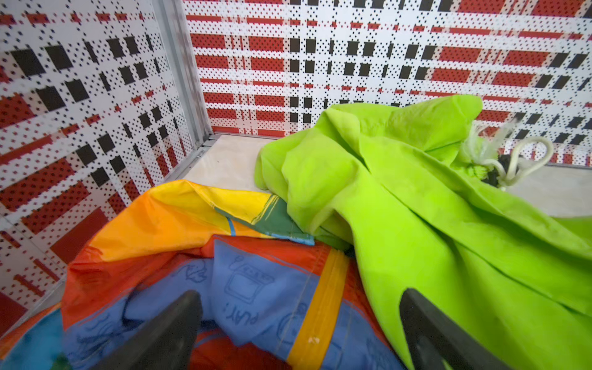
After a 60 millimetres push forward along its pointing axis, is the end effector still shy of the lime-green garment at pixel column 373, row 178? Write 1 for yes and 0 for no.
1
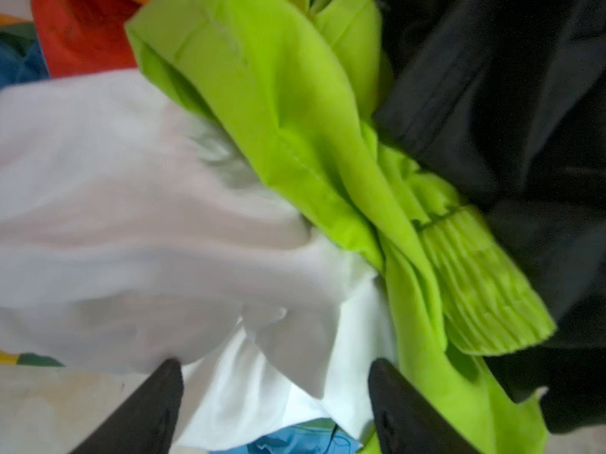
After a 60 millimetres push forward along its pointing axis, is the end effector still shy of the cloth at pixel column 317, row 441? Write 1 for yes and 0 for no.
0
